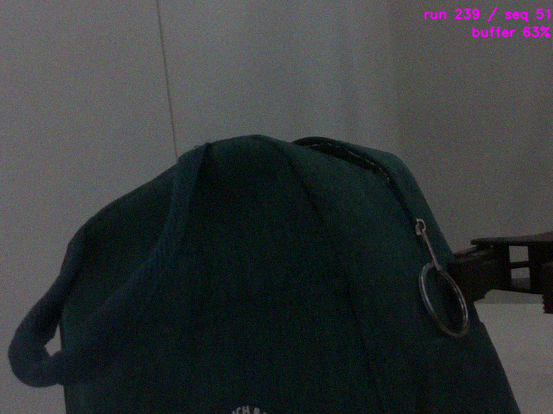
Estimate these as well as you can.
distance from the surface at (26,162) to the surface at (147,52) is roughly 21 centimetres
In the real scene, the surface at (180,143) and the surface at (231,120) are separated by 13 centimetres, point to point.
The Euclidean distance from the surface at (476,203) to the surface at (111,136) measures 128 centimetres.
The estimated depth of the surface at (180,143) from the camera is 64 centimetres.
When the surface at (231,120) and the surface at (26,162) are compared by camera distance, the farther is the surface at (231,120).
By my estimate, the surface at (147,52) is 60 centimetres from the camera.
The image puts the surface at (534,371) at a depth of 48 centimetres.
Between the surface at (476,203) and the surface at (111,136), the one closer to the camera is the surface at (111,136).
